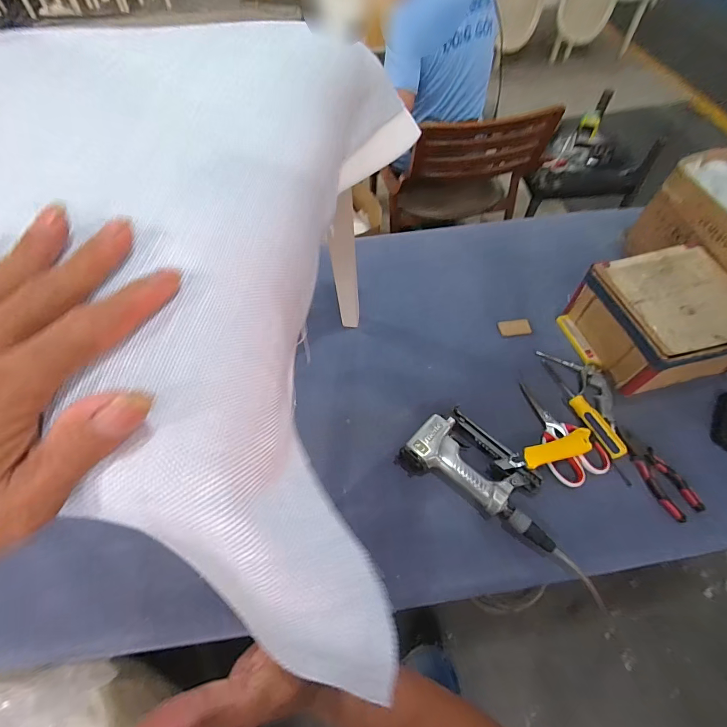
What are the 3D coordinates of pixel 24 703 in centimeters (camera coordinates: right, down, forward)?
(-56.2, 56.3, 62.0)

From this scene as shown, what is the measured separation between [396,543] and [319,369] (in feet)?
1.115

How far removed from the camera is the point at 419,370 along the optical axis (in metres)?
0.734

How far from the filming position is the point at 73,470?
141mm

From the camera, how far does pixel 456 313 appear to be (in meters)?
0.778

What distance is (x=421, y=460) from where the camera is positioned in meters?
0.590

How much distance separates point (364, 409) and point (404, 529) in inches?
8.41

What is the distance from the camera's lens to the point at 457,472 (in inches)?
23.24

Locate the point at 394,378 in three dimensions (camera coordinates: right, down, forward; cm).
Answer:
(6.0, 3.0, 73.1)

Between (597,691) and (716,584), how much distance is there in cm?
49.2

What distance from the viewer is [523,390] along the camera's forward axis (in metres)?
0.686

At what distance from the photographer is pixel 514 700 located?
1.054 meters

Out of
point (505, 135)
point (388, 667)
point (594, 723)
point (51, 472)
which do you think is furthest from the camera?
point (505, 135)

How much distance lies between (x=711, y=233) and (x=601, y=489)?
20.67 inches

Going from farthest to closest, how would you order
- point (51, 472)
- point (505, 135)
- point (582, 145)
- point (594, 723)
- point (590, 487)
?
point (582, 145), point (505, 135), point (594, 723), point (590, 487), point (51, 472)

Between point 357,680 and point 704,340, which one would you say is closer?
point 357,680

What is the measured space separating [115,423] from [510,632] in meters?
1.377

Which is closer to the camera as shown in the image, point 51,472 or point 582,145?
point 51,472

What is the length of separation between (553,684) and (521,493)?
935mm

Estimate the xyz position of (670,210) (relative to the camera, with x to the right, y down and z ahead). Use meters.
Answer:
(0.636, -0.317, 0.775)

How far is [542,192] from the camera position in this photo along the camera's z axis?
5.282 feet

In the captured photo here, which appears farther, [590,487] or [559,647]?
[559,647]

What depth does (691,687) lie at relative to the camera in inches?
44.00
